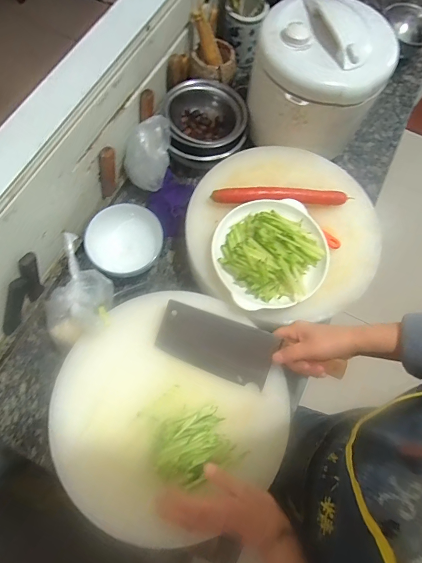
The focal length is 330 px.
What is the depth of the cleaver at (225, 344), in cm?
54.6
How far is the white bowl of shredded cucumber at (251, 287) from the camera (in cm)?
57.6
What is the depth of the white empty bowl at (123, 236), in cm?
67.5
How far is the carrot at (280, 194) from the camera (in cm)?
63.6
